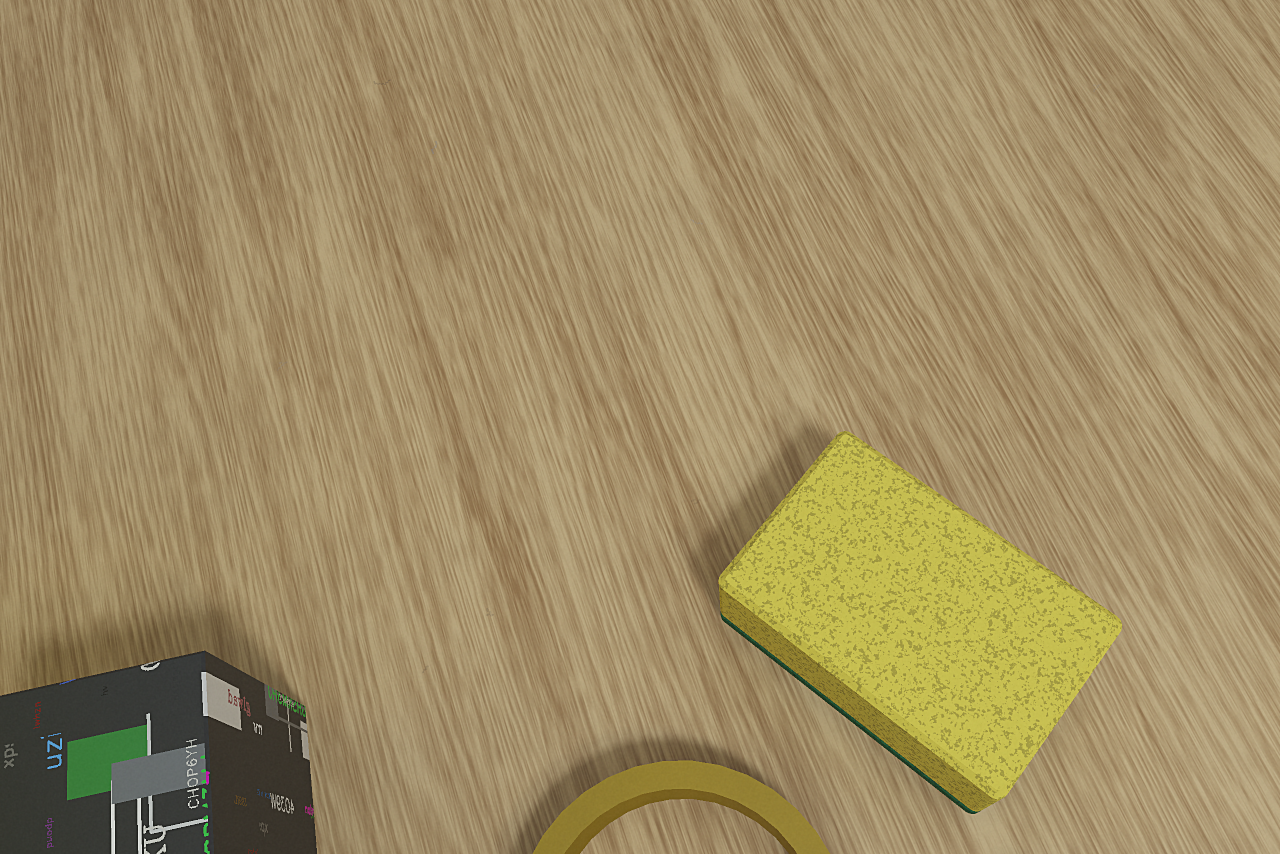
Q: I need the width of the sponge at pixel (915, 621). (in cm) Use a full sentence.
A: Width-wise, the sponge at pixel (915, 621) comes in at 9.4 centimeters.
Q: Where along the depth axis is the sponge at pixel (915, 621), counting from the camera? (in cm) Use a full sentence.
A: Seen from the camera, the sponge at pixel (915, 621) lies at a depth of 32.1 centimeters.
